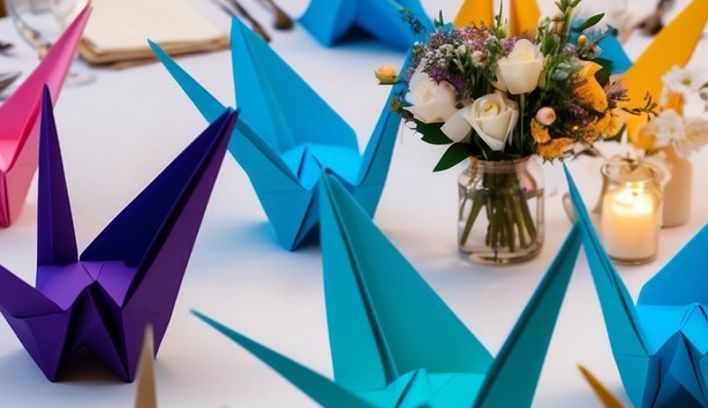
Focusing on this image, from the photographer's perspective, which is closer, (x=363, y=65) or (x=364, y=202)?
(x=364, y=202)

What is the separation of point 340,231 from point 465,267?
46cm

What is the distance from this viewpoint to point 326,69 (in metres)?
2.78

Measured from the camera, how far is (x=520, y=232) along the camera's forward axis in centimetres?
204

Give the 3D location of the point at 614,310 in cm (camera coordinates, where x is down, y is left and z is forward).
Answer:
(12, -28, 167)

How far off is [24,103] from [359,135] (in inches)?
20.2

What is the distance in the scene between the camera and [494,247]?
2052mm

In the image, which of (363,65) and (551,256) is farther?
(363,65)

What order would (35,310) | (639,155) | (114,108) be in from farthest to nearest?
(114,108) > (639,155) > (35,310)

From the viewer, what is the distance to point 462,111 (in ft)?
6.18

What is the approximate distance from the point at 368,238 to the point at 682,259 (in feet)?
1.33

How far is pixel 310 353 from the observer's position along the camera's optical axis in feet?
6.08

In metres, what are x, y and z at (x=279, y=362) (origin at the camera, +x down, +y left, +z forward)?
(0.14, 0.07, 1.40)

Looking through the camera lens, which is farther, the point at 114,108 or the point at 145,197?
the point at 114,108

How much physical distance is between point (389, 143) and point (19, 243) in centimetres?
52

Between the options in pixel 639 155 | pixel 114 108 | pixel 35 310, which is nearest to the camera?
pixel 35 310

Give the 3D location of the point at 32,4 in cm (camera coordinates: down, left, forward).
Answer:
(-33, 52, 263)

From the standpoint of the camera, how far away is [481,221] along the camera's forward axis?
205 centimetres

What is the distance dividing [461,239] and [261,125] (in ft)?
1.16

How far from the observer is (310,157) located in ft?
7.18

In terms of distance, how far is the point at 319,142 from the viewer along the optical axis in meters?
2.29

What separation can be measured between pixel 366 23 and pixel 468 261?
0.89 m

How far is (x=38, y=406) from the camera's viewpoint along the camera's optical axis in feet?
5.75
